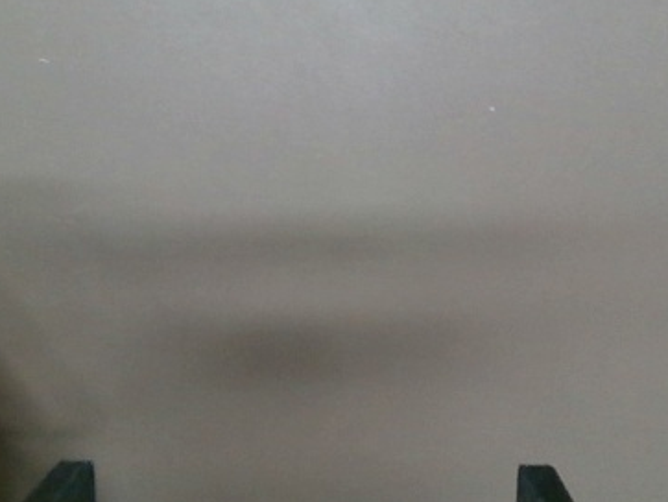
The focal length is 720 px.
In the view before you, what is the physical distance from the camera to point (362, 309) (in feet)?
1.87

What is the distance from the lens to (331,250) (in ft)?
1.83

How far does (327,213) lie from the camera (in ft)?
1.80

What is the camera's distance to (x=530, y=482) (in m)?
0.14

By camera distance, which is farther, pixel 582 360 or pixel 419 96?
pixel 582 360

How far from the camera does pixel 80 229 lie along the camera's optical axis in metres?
0.55

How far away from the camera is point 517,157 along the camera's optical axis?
535 mm

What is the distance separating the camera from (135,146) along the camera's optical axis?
1.759ft

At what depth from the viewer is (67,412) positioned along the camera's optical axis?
0.59 meters

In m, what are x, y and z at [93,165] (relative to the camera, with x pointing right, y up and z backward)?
(-0.181, 0.065, -0.540)

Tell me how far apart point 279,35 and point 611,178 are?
0.894ft

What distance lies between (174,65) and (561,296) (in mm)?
346

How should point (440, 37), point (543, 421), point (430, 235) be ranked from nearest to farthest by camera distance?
point (440, 37) → point (430, 235) → point (543, 421)

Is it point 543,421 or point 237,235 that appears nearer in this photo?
point 237,235

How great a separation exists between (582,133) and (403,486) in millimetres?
323

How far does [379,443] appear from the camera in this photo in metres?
0.60

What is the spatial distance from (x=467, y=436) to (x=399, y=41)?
0.32 meters

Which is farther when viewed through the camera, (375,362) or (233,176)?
(375,362)

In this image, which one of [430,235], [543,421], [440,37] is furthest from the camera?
[543,421]

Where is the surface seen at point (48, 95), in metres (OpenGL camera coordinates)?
(-0.210, 0.115, -0.527)

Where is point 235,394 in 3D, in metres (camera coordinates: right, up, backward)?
(-0.079, -0.115, -0.589)

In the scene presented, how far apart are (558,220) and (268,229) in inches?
8.80

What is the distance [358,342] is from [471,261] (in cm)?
11.0
